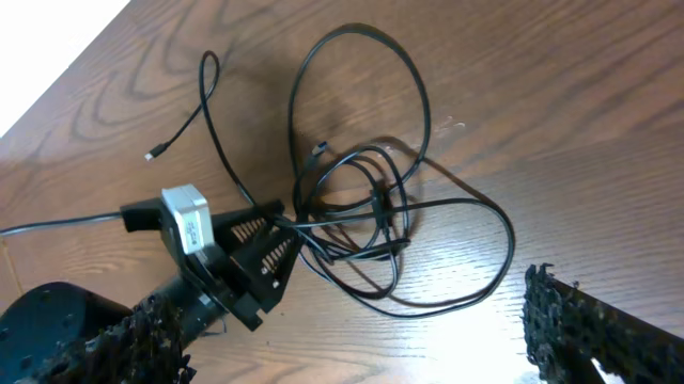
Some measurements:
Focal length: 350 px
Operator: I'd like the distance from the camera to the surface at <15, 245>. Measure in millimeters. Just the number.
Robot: 852
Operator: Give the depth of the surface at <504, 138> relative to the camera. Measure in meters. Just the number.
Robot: 0.276
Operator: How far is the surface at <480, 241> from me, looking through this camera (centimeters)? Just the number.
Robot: 30.1
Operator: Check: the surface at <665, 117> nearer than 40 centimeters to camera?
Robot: yes
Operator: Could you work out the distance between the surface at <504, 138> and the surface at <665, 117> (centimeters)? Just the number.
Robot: 9.6
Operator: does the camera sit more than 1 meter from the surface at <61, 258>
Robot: no
